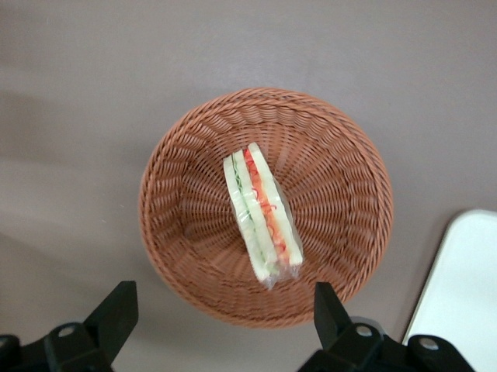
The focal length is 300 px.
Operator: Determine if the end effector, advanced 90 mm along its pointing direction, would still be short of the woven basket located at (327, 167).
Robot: yep
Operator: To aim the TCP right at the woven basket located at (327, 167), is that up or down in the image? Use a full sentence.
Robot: To aim directly at the woven basket located at (327, 167), the end effector must shift, in its own camera frame, up.
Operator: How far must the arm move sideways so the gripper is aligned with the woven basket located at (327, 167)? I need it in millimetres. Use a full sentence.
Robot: The side-to-side move that centers the gripper on the woven basket located at (327, 167) is 108 mm to the right.
